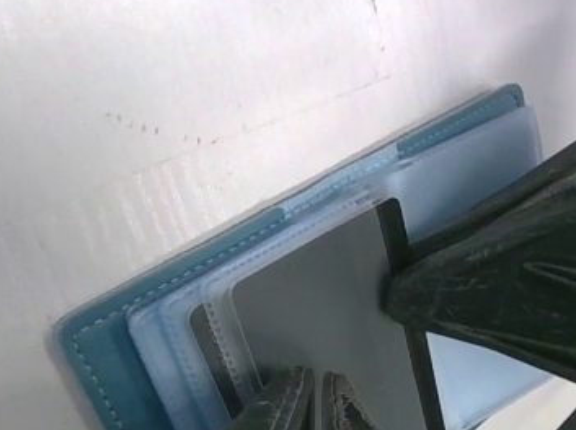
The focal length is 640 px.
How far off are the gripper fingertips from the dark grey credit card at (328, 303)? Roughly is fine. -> 21 mm
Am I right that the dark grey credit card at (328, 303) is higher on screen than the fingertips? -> yes
